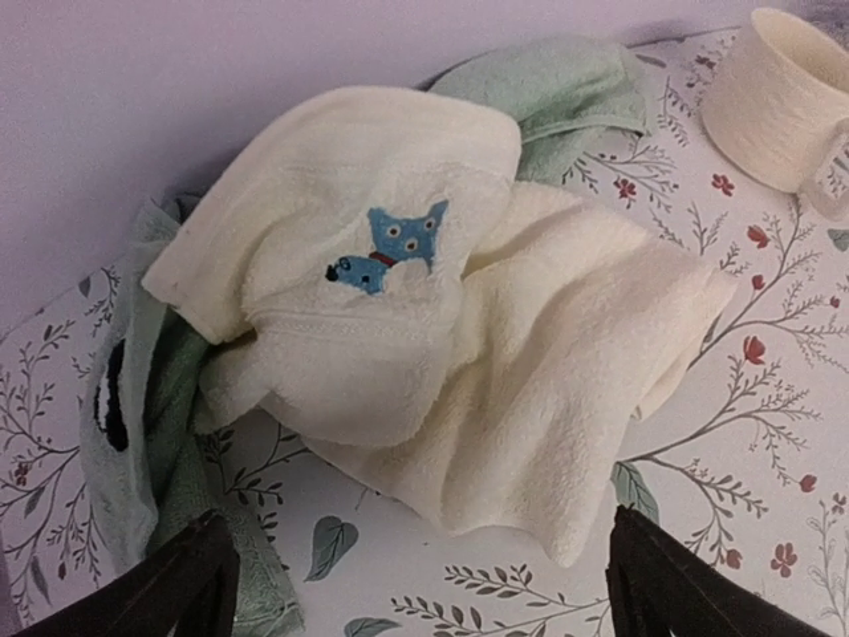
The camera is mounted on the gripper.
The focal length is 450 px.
**Question:** Which way should the camera pan to push the cream terry towel located at column 588, row 315 further from the centre of the view, left or right?
**Answer:** Left.

**Question:** If you kept only the pixel columns with index above width / 2, would the mug still be visible?
**Answer:** Yes.

